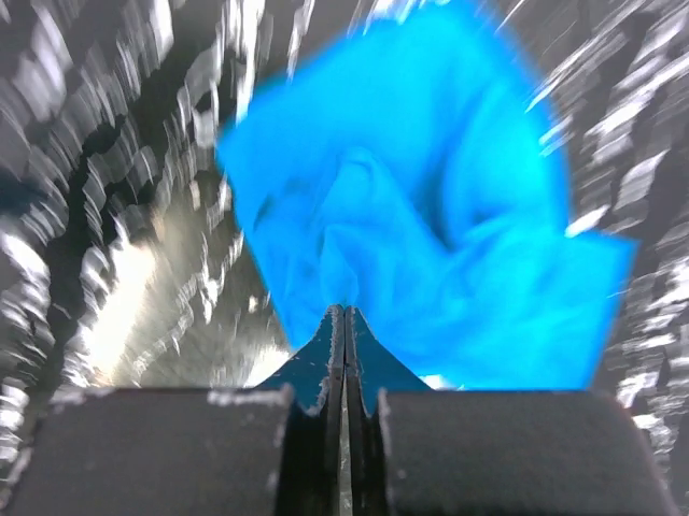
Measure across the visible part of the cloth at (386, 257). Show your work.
Actual span: about 26.2 cm
Edges: (282, 320), (563, 153)
Span in pixels = sqrt((563 - 282)^2 + (320 - 153)^2) = 327 px
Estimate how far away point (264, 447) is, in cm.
3.3
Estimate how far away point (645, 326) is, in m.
0.38
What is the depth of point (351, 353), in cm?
10.2
